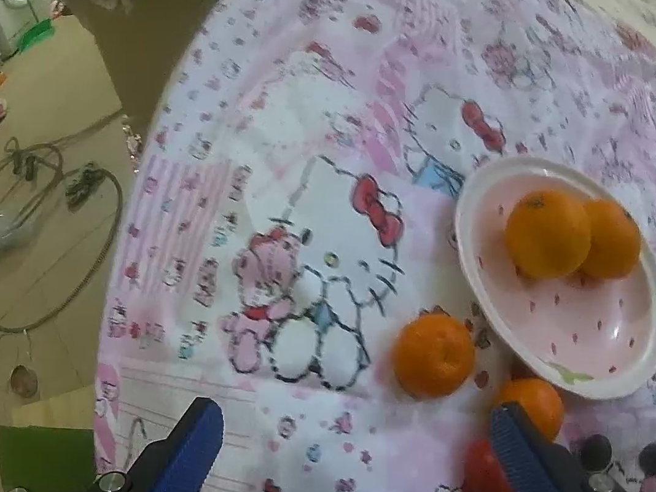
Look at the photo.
If you counted objects on each side of the photo's vertical midline, which side's count, left or right, would include the round pink-speckled white plate at (x=593, y=339)?
Right
After spinning the image half a turn, is the orange at (x=433, y=347) on the left-hand side?
Yes
Hit the round pink-speckled white plate at (x=593, y=339) from its right side, as seen in the image: would it move toward the picture's middle?
Yes
